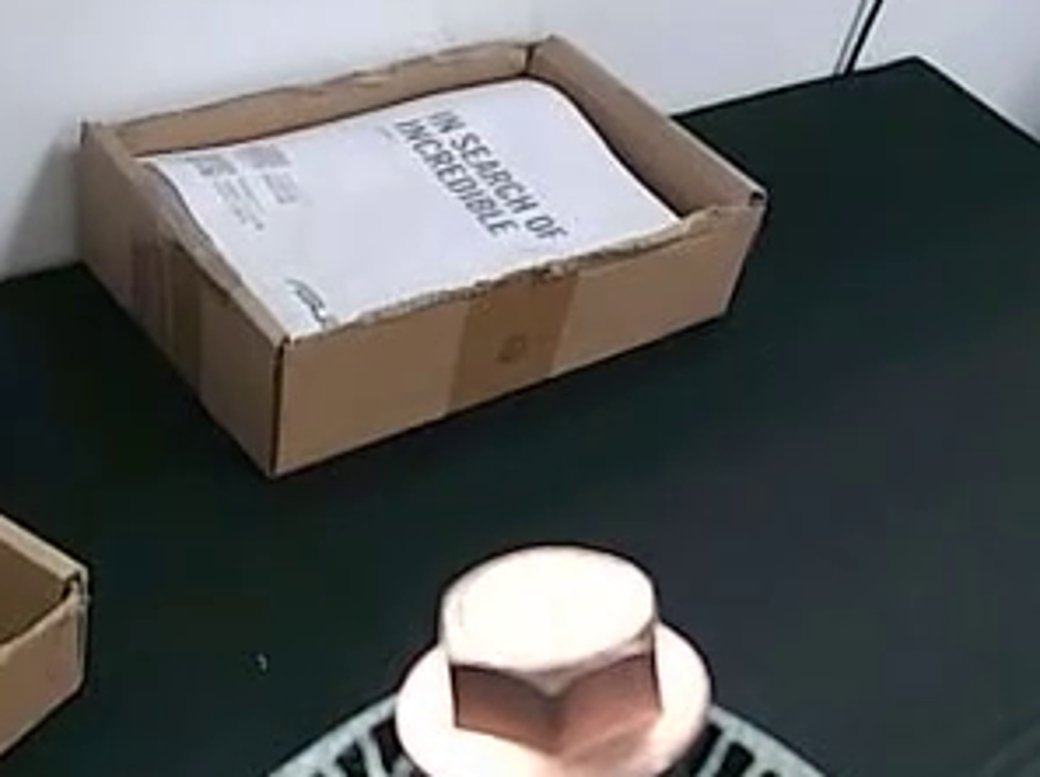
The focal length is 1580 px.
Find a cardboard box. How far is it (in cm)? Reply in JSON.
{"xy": [292, 397], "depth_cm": 43.0}
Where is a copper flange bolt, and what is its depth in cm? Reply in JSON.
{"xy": [558, 701], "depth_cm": 11.5}
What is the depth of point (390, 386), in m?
0.46
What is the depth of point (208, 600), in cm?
41.5
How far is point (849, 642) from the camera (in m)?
0.47
